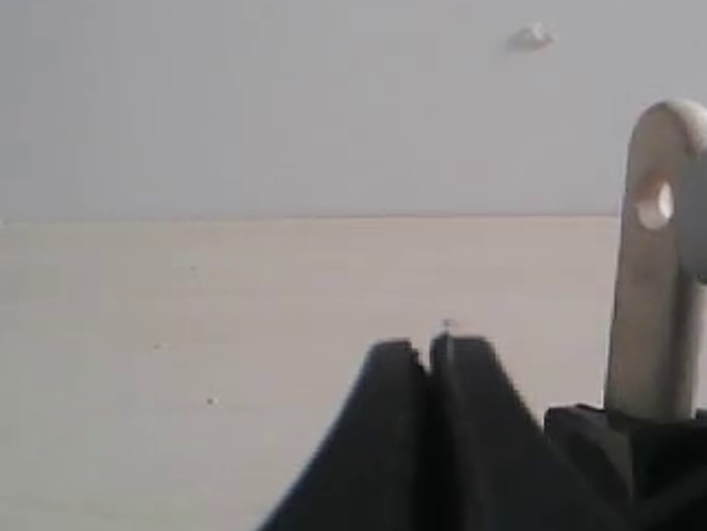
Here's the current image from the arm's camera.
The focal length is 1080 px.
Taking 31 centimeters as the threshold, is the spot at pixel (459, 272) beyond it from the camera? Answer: Yes.
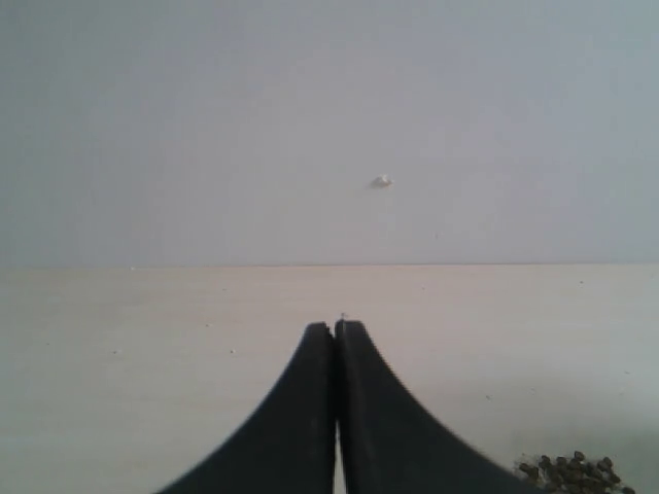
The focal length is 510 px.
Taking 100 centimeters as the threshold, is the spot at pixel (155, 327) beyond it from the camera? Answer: No.
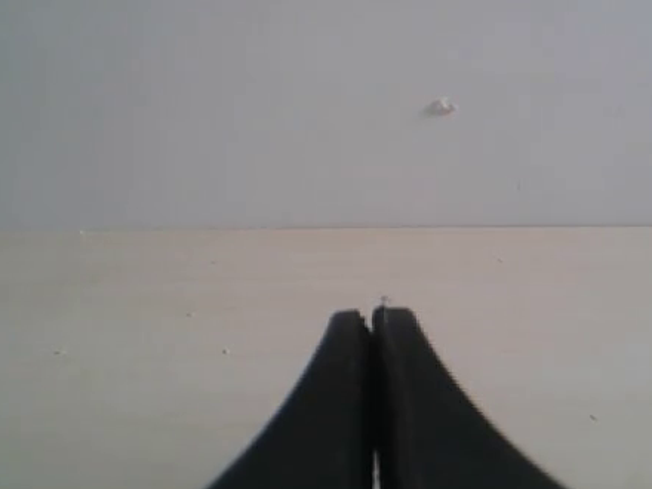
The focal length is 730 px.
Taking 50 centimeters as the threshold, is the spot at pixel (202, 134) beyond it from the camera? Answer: Yes.
